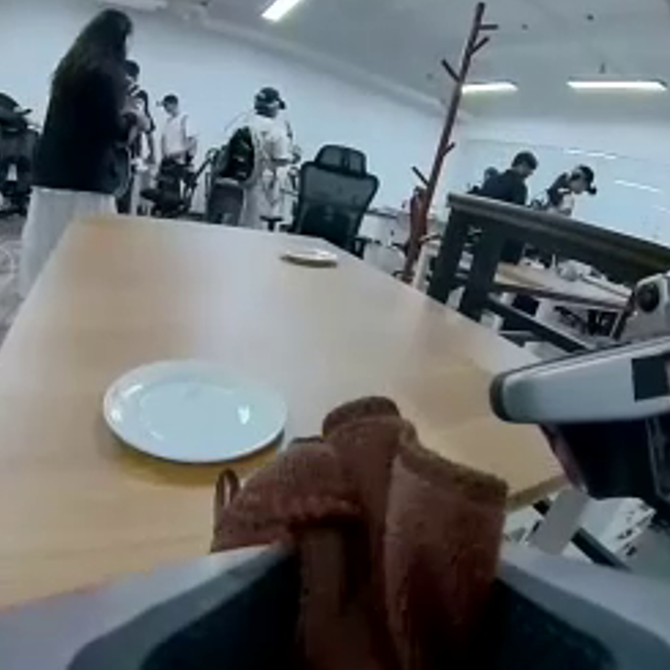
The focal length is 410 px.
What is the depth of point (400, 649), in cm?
8.8
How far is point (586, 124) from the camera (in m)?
4.043
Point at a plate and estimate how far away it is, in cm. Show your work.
Pixel: (184, 411)
Edges: (105, 411), (285, 411)
Size in pixels = 285 - 105 = 180 px
Actual size ≈ 14.4 cm
Distance = focal length × actual size / size in pixels = 410 × 14.4 / 180 = 32.8 cm
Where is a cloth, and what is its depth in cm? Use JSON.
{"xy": [397, 534], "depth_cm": 9.1}
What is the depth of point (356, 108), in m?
4.801
